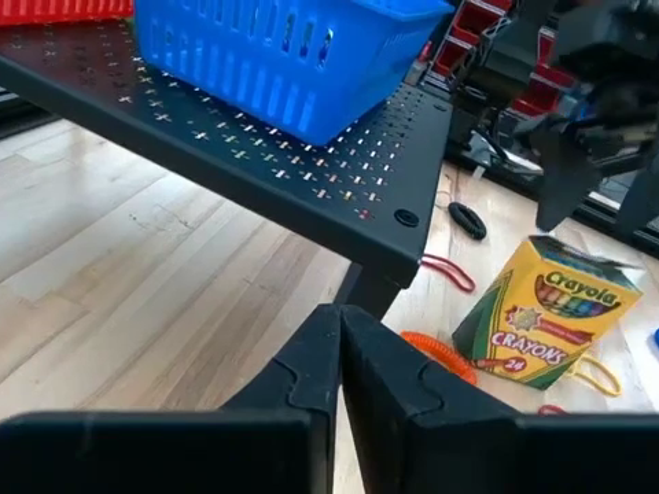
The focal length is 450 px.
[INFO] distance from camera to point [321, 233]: 14.7cm
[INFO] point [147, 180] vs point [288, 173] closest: point [288, 173]
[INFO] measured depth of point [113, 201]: 32.1cm
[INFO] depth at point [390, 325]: 32.8cm
